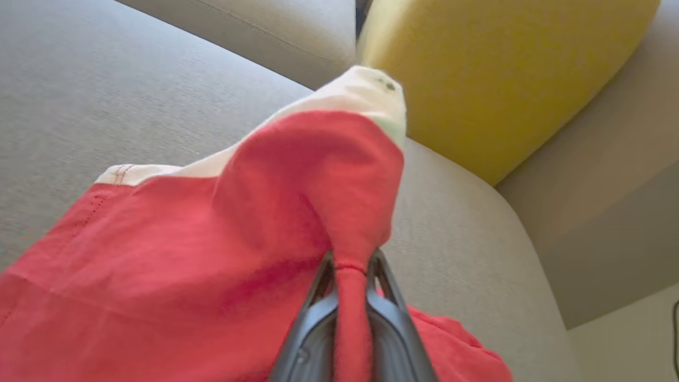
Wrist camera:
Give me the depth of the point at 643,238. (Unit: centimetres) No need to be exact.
about 43 centimetres
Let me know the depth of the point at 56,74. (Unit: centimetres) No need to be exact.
about 23 centimetres
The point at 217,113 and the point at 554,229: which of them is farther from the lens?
the point at 554,229
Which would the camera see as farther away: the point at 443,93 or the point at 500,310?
the point at 443,93
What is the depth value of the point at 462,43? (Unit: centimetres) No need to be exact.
about 45 centimetres
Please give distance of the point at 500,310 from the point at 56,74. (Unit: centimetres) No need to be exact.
about 40 centimetres
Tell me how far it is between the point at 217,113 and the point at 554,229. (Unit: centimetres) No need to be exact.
about 47 centimetres
